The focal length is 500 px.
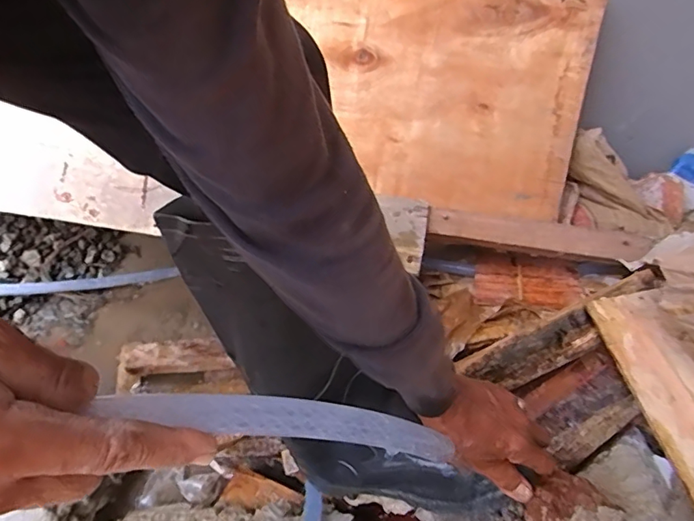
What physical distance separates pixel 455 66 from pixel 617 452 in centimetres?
56.5

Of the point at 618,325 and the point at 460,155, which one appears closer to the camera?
the point at 618,325

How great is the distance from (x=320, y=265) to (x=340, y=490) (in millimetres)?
363

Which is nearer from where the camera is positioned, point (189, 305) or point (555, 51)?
point (555, 51)

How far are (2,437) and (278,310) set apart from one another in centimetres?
24.5

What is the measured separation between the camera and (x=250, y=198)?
0.234 meters

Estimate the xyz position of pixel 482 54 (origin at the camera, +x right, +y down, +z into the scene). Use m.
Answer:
(0.204, -0.310, 0.746)

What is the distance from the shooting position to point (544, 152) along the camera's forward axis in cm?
75.2

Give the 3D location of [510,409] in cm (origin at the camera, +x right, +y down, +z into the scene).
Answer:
(14.4, 13.2, 43.9)

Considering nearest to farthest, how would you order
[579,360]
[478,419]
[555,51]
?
[478,419] → [579,360] → [555,51]

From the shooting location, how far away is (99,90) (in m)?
0.303

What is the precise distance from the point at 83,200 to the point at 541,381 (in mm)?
686

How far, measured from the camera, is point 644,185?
83.1 centimetres

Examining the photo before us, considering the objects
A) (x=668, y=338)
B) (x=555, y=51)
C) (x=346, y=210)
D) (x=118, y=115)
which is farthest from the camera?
(x=555, y=51)

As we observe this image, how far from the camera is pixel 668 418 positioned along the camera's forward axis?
0.452 metres

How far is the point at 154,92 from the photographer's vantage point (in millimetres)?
195

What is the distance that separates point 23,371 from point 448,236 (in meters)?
0.593

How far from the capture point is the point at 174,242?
1.403 feet

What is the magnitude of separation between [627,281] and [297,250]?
1.483 feet

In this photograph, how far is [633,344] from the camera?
0.506 metres

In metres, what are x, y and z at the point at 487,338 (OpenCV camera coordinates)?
(0.179, 0.100, 0.631)

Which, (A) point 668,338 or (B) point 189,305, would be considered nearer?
(A) point 668,338

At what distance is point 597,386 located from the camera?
0.539m
